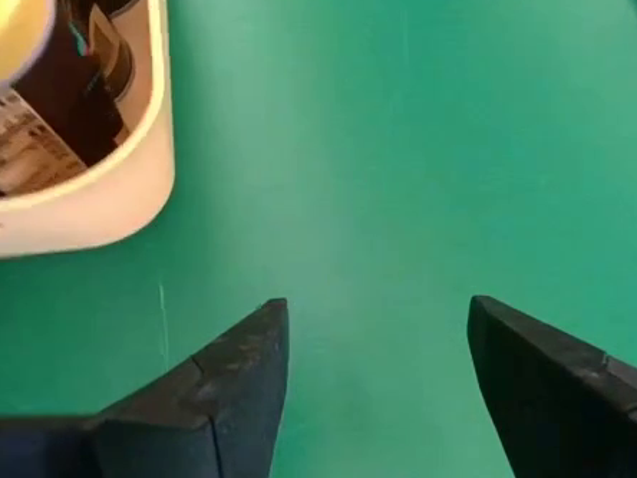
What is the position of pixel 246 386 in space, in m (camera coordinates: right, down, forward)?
(-0.011, 0.022, 0.071)

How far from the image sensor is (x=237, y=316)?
0.19 metres

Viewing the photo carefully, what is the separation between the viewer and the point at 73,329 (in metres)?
0.18

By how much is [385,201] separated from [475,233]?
0.04 m

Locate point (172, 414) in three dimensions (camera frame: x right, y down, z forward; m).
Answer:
(-0.018, 0.021, 0.057)

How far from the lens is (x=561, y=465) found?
0.07 m

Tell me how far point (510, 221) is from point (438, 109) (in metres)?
0.06

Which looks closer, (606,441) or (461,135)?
(606,441)

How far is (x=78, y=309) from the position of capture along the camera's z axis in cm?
18.4

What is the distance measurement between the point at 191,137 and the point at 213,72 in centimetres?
3.5

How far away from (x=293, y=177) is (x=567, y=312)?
136mm

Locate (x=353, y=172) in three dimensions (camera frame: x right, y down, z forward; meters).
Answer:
(0.016, -0.030, 0.213)

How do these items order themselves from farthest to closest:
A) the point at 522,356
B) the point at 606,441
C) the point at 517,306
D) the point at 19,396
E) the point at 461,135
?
1. the point at 461,135
2. the point at 517,306
3. the point at 19,396
4. the point at 522,356
5. the point at 606,441

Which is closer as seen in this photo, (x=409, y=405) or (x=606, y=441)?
(x=606, y=441)

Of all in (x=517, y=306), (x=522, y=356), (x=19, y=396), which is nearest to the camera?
(x=522, y=356)

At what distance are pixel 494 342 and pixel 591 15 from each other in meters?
0.25

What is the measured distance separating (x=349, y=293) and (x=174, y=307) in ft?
0.23

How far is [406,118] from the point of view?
8.80 inches

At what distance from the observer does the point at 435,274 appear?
0.662 feet

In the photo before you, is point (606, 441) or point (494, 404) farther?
point (494, 404)

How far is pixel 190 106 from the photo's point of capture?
0.706 ft

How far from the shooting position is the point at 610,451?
2.32 inches

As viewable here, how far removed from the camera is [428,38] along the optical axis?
0.783ft
